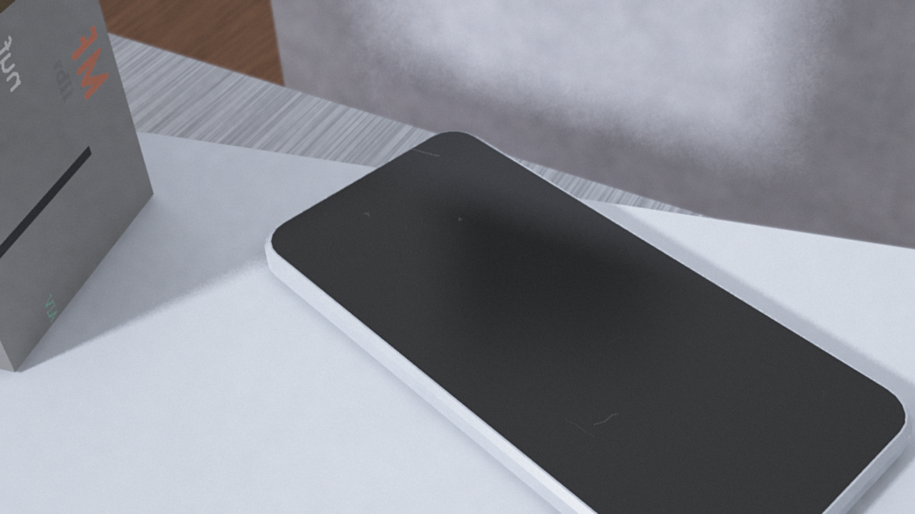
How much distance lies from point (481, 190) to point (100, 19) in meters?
0.111

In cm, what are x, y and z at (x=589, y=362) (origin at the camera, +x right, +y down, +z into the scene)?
(3.1, 2.5, 26.1)

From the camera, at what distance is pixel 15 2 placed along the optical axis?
0.248 metres

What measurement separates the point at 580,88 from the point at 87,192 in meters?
0.467

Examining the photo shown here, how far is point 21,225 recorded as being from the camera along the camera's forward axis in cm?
26.5

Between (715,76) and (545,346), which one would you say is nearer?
(545,346)

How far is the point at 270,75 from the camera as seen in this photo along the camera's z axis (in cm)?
163.0

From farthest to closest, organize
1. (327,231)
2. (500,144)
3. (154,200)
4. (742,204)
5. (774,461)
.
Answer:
1. (500,144)
2. (742,204)
3. (154,200)
4. (327,231)
5. (774,461)

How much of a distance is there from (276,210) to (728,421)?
0.143 metres

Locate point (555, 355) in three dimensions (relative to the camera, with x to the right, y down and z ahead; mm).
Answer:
(23, 24, 262)

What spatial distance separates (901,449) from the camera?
0.801 ft

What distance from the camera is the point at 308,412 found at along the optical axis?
0.262 m

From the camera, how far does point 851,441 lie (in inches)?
9.51

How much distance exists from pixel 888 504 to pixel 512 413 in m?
0.084

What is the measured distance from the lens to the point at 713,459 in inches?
9.41

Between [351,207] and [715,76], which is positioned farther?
[715,76]

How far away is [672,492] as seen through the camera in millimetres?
233

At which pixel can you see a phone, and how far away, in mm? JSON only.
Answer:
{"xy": [583, 344], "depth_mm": 265}
